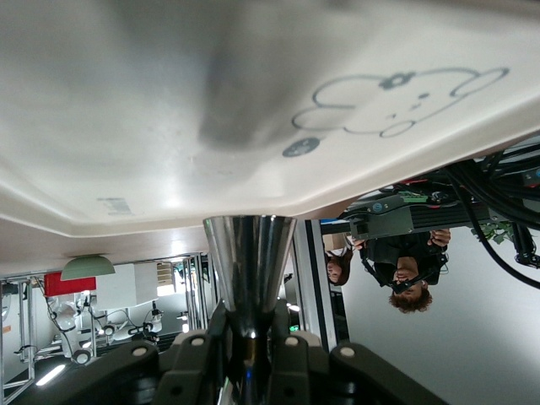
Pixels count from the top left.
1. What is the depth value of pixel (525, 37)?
The camera is 8.8 centimetres from pixel (525, 37).
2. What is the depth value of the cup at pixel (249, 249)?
The camera is 12.4 centimetres from the cup at pixel (249, 249).
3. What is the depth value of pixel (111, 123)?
The camera is 10.4 centimetres from pixel (111, 123).
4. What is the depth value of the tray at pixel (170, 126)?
The camera is 11.4 centimetres from the tray at pixel (170, 126).
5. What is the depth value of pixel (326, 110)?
The camera is 11.8 centimetres from pixel (326, 110).
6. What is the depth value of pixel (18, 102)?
The camera is 8.4 centimetres from pixel (18, 102).
